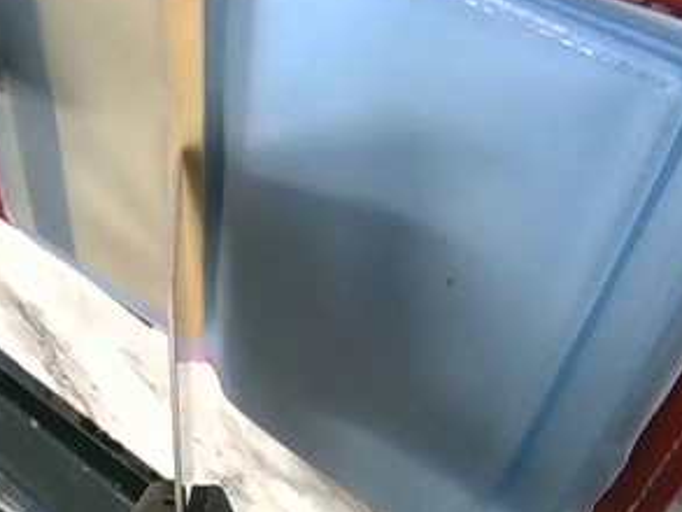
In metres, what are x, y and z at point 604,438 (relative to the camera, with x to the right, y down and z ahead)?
(0.034, 0.024, 0.122)

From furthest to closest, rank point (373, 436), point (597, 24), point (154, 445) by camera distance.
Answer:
point (154, 445) > point (373, 436) > point (597, 24)

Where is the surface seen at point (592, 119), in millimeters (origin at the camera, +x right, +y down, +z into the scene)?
(26, -14, 102)

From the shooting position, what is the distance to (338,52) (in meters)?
0.118

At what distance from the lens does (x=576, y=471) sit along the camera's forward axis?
12.8 centimetres

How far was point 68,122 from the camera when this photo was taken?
0.536 ft

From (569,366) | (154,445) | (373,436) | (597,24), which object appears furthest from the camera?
(154,445)

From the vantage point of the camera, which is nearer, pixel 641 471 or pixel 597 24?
pixel 597 24

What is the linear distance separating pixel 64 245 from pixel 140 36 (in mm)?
66

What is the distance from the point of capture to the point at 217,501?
0.413 feet

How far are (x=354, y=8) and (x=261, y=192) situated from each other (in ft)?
0.116

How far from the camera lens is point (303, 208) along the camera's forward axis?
136mm

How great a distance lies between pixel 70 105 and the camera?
0.160m

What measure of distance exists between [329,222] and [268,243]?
0.015 metres

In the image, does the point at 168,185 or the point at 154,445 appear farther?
the point at 154,445

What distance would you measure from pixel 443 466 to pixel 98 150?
81 millimetres

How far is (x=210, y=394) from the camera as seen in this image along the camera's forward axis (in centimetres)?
20.1

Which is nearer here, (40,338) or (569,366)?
(569,366)

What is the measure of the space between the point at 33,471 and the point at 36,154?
0.571ft

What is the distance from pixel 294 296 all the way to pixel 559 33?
0.205 feet

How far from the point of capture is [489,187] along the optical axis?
0.114 meters

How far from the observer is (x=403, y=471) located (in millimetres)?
149

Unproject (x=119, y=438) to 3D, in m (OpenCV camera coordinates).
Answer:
(-0.062, 0.051, 0.246)
